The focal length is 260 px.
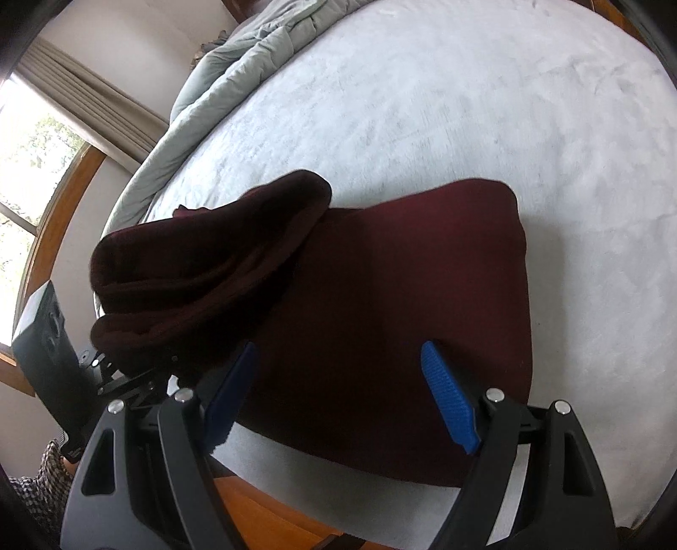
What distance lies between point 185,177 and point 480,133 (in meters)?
0.67

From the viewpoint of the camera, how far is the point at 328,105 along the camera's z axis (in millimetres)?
335

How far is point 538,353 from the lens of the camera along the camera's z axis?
9.7 cm

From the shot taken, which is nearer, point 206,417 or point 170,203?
point 206,417

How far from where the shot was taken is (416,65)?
26.4cm

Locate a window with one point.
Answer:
(29, 191)

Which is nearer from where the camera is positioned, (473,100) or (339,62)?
(473,100)

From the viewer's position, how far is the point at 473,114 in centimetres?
17.7

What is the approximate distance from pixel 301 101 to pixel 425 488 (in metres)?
0.56

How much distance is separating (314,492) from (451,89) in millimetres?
389

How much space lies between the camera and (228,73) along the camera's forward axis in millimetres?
601

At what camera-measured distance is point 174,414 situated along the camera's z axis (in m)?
0.06

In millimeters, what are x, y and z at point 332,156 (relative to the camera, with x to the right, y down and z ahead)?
(-5, -133, 260)

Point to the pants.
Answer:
(402,296)

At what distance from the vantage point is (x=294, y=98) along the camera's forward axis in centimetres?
43.8

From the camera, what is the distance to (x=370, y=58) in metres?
0.36

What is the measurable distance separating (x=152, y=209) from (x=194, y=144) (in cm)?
23.7

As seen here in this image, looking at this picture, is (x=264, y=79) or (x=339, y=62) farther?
(x=264, y=79)

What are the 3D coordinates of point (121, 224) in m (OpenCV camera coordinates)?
(-0.692, -0.173, 0.600)
